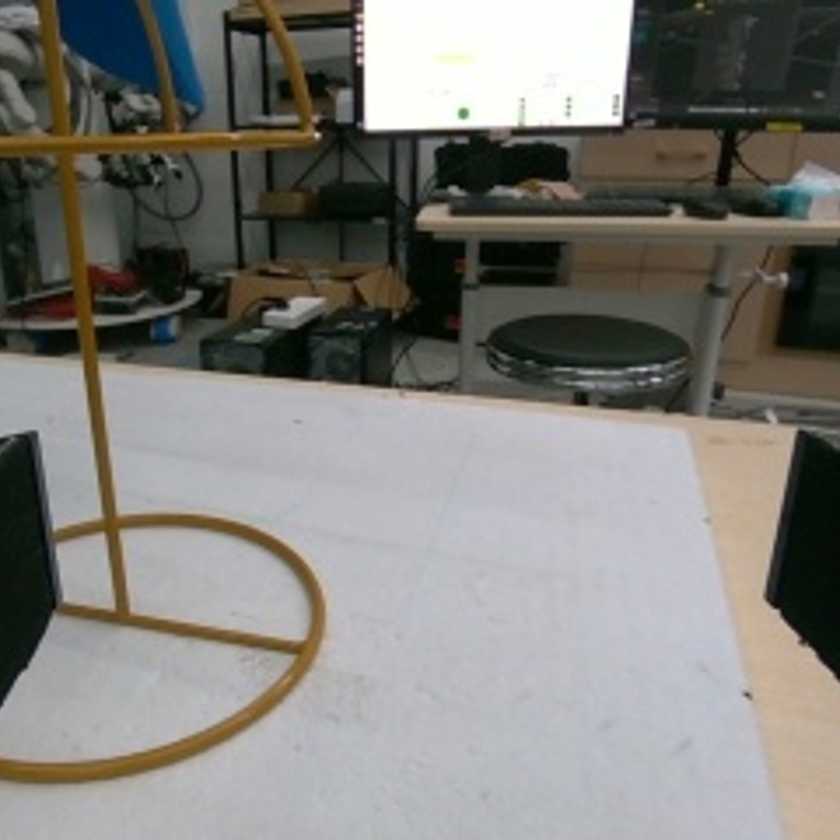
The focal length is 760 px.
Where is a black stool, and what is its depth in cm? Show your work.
Position in the image: (603, 358)
Opposite edges: (488, 358), (687, 358)
Size in the image = 687 − 488 = 199 px
Actual size ≈ 29.5 cm
Depth = focal length × actual size / size in the image = 760 × 29.5 / 199 = 112.7 cm
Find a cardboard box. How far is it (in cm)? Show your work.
Position in the image: (351, 285)
Opposite edges: (231, 290), (399, 282)
Size in the image = √((399 − 231)² + (290 − 282)²) = 168 px
Actual size ≈ 63.2 cm
Depth = focal length × actual size / size in the image = 760 × 63.2 / 168 = 285.9 cm
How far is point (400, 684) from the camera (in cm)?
26.2
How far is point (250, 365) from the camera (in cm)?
175.1
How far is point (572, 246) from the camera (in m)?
2.450
